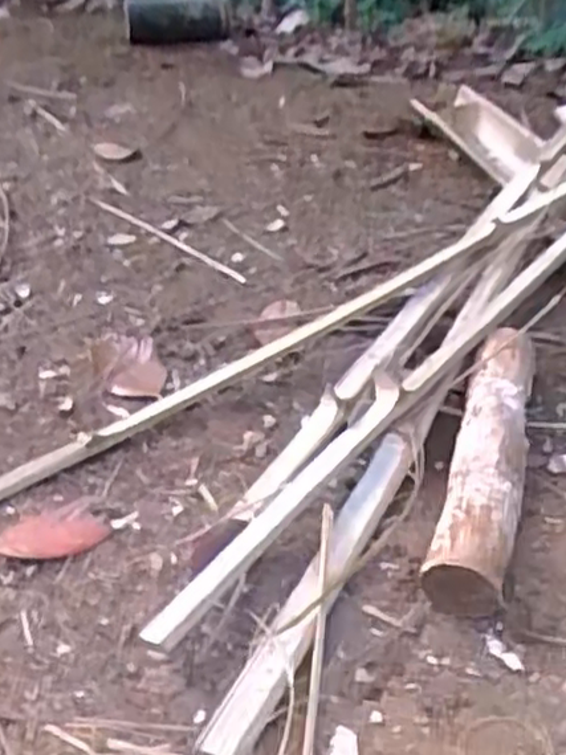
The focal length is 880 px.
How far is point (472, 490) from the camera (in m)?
0.743
